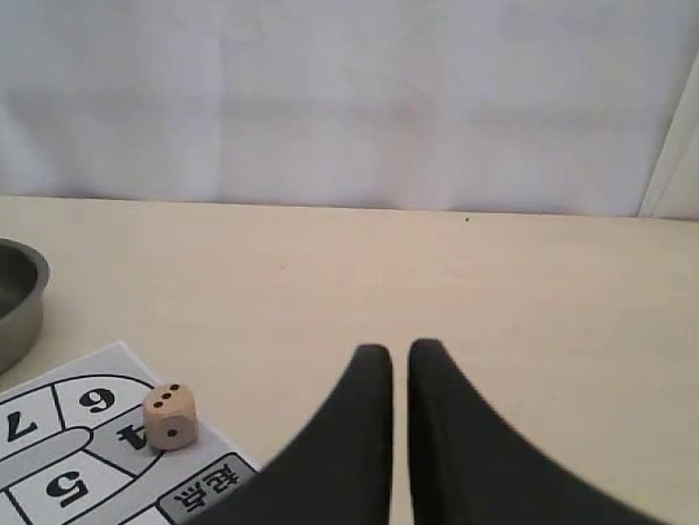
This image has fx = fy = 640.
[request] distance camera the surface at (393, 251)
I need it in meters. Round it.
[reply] The depth is 0.64m.
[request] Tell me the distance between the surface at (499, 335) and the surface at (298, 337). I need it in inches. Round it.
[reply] Roughly 6in in a straight line.
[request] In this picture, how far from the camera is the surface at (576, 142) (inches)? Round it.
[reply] Close to 27in.
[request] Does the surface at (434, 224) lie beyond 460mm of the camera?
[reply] Yes.
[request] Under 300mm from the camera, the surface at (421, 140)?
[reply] No.
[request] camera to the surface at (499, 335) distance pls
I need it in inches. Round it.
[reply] I'd estimate 20in.
